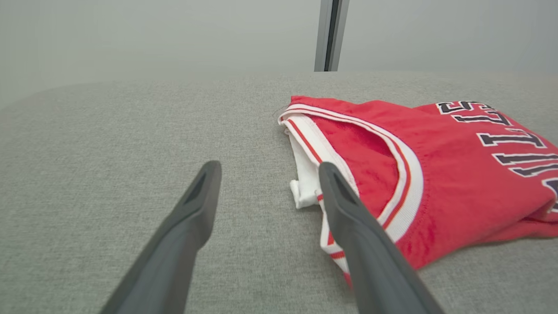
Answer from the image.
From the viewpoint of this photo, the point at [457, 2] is 64.2 cm away.
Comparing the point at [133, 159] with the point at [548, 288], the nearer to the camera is the point at [548, 288].
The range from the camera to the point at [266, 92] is 34.8 cm.
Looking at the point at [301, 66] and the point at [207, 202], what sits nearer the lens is the point at [207, 202].
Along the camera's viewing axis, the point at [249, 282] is 15.1 cm out.
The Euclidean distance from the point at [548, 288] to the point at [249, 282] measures 18.1 cm.
